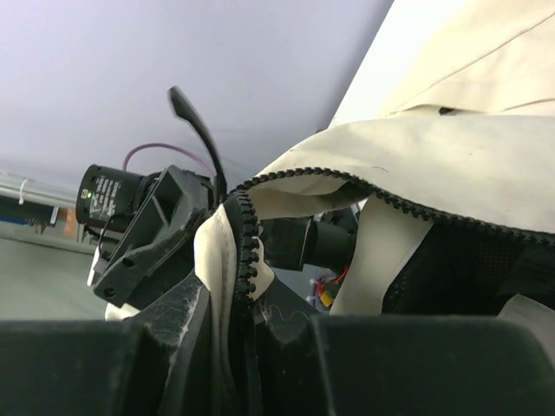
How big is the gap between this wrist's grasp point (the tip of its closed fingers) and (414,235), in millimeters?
109

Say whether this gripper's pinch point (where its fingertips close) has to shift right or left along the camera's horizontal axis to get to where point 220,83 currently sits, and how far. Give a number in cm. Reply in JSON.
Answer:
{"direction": "left", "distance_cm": 8.4}

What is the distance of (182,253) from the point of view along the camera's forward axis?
0.242 metres

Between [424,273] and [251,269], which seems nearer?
[251,269]

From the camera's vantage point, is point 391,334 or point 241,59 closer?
point 391,334

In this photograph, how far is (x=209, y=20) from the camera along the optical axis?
594 mm

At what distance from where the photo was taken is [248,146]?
748mm

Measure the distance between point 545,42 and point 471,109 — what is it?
0.063m

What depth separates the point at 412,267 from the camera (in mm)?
212

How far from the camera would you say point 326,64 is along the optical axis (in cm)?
66.6

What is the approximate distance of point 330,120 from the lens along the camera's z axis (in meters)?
0.734

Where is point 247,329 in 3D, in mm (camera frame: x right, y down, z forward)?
(-8, 30, 94)

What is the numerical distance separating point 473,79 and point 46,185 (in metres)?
0.753

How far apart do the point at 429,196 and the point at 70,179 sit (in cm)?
74.3

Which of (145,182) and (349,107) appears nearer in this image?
(145,182)

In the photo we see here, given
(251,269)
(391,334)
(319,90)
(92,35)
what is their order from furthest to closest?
(319,90) → (92,35) → (251,269) → (391,334)

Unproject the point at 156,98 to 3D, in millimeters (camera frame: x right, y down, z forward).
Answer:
(-218, -198, 659)

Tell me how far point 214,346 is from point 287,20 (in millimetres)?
624

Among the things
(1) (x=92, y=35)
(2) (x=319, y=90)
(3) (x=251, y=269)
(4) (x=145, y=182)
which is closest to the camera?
(3) (x=251, y=269)

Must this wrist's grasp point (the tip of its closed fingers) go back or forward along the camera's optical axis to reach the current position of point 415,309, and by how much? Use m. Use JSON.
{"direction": "forward", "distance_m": 0.069}

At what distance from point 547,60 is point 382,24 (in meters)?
0.384

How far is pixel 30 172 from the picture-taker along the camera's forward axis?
712 millimetres

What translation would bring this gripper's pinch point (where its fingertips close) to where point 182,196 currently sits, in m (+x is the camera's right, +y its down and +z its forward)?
(-0.040, -0.025, 0.076)

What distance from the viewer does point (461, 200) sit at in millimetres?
178

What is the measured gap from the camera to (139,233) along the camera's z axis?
0.236 meters

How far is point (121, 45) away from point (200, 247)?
23.93 inches

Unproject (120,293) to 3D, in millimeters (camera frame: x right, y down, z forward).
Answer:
(-104, 56, 238)
